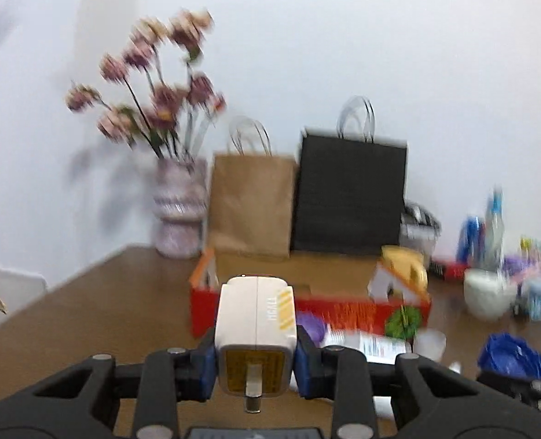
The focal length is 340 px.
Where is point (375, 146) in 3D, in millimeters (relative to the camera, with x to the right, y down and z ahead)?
(248, -176, 772)

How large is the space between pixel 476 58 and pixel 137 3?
102.5 cm

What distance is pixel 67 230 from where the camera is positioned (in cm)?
92.8

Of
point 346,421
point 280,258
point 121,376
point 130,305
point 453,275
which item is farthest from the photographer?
point 453,275

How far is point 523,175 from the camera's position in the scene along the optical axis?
86.6cm

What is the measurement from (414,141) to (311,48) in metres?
0.374

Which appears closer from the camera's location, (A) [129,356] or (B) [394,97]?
(A) [129,356]

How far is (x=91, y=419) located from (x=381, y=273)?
62.9cm

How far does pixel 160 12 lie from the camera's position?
83.3cm

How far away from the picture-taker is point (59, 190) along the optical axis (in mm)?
911

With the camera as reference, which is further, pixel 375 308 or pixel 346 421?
pixel 375 308

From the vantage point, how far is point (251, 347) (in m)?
0.125

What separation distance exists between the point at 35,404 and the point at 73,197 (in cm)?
102.0

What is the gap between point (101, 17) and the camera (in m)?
0.833

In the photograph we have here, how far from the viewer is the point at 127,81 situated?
0.850m

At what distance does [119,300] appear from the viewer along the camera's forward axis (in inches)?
20.33

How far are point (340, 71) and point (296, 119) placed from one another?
18.5 centimetres

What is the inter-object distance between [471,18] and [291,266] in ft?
3.153

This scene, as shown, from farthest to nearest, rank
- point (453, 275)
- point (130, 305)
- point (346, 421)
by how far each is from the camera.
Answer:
point (453, 275) > point (130, 305) > point (346, 421)

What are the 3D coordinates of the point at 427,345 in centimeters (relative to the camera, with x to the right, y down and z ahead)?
(21.3, 16.4, 40.2)

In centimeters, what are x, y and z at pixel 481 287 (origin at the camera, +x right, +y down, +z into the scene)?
(39.8, 11.9, 54.5)

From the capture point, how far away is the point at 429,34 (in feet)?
2.698
